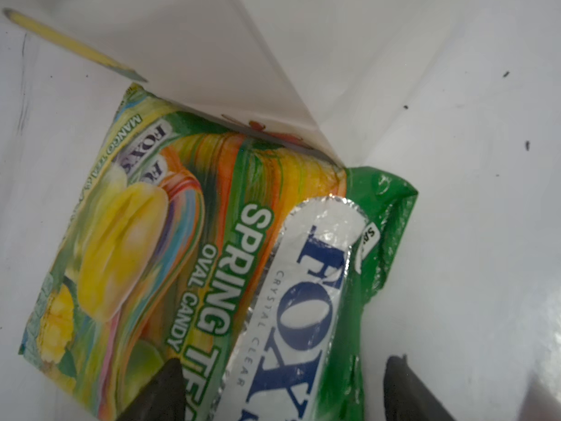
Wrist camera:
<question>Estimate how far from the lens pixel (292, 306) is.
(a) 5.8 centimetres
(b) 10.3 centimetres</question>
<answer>b</answer>
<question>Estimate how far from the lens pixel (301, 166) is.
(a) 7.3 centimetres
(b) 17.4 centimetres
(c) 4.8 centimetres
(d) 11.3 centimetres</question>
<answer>d</answer>
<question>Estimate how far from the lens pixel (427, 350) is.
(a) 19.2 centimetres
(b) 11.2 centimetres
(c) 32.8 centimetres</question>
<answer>b</answer>
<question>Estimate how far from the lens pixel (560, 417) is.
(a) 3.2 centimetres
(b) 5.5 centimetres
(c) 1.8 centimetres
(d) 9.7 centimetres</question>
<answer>d</answer>
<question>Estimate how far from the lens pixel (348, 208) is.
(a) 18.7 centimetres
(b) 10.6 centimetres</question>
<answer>b</answer>
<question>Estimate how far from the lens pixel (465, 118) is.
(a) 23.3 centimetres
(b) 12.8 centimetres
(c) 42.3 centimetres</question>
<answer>b</answer>
